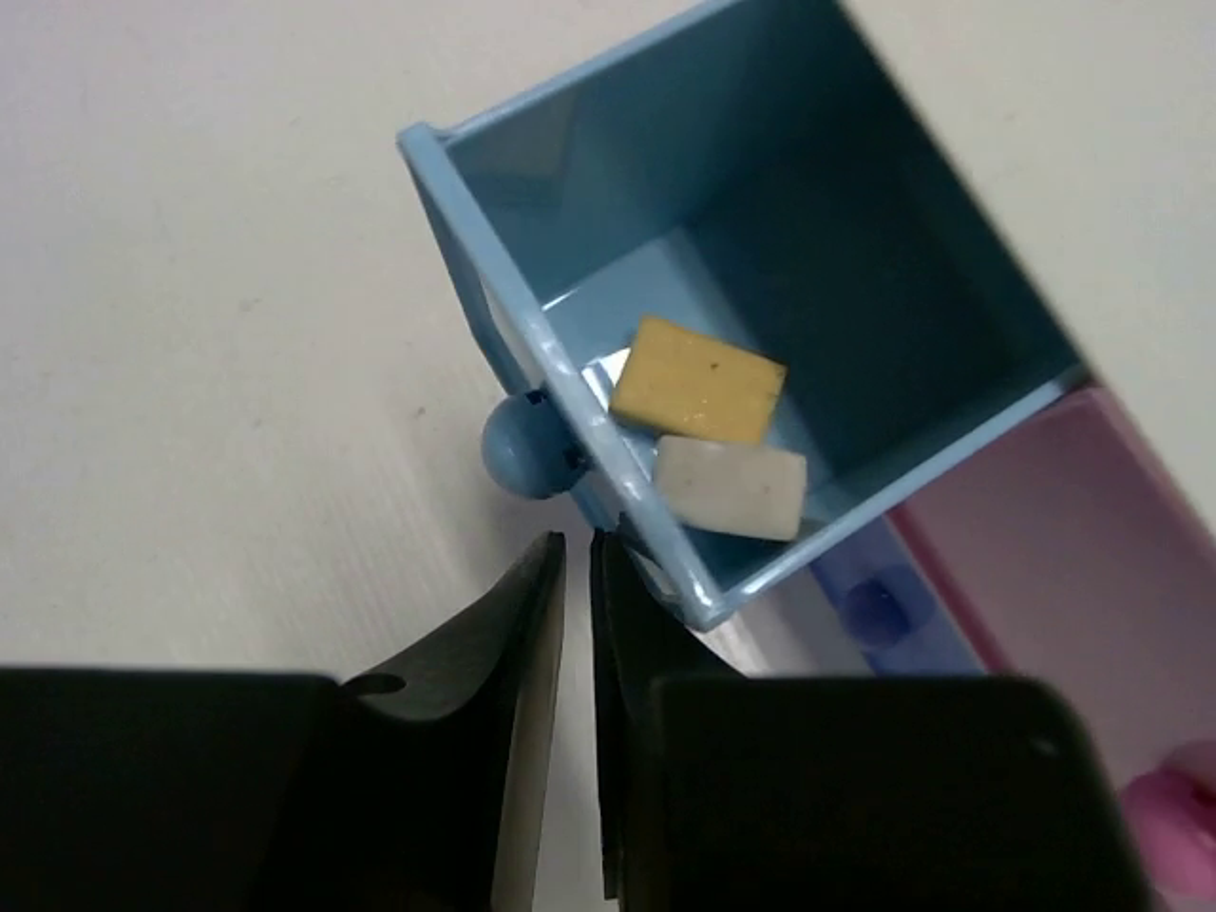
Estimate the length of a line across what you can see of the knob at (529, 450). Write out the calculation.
Physical span ≈ 1.8 cm
Edges: (501, 404), (556, 495)
Span in the image = √((556 - 501)² + (495 - 404)²) = 106 px
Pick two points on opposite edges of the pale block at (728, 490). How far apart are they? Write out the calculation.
Physical span ≈ 1.5 cm
Edges: (723, 532), (734, 444)
Span in the image = √((734 - 723)² + (532 - 444)²) = 89 px
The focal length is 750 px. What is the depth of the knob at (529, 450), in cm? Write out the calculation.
Depth = focal length × physical span / span in the image = 750 × 1.8 / 106 = 12.7 cm
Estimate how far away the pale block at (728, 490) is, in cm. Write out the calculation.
Depth = focal length × physical span / span in the image = 750 × 1.5 / 89 = 12.6 cm
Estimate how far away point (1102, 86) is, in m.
0.101
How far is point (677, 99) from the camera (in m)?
0.124
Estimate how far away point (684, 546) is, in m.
0.090
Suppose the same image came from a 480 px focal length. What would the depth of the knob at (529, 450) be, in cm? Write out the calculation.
Depth = focal length × physical span / span in the image = 480 × 1.8 / 106 = 8.2 cm
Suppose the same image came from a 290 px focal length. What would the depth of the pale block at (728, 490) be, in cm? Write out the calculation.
Depth = focal length × physical span / span in the image = 290 × 1.5 / 89 = 4.9 cm
